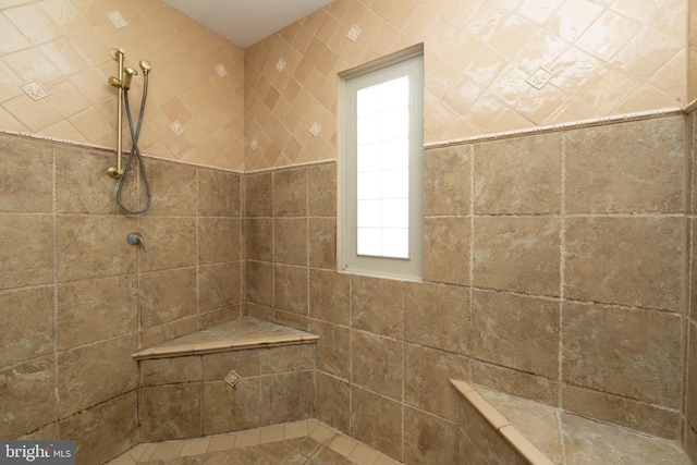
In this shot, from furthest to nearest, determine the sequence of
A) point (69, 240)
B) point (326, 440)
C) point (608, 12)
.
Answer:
point (326, 440), point (69, 240), point (608, 12)

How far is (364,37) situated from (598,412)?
6.42 feet

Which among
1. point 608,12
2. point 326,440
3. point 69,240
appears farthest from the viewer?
point 326,440

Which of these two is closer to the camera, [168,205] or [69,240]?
[69,240]

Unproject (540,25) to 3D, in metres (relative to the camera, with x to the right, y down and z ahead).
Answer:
(0.75, -0.81, 1.06)

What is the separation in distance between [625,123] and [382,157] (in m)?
0.96

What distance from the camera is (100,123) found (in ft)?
4.43

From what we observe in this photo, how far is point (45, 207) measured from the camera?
3.90ft

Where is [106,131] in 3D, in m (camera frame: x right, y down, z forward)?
(-1.22, -0.51, 1.37)

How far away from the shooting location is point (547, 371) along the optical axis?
1.06 meters

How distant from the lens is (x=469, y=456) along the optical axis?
3.68 ft

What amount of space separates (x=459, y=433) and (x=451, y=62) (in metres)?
1.67

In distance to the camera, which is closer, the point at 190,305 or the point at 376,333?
the point at 376,333

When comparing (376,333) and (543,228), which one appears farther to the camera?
(376,333)

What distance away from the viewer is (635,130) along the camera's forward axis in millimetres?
932

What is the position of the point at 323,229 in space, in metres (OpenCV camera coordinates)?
(-0.15, -0.02, 1.65)

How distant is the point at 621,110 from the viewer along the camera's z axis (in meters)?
0.95

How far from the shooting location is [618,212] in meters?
0.96

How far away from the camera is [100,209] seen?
1.36 metres

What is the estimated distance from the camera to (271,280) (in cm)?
189

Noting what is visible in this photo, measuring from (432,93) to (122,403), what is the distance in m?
2.22

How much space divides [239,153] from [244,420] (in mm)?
1742

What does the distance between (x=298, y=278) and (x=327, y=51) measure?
139cm
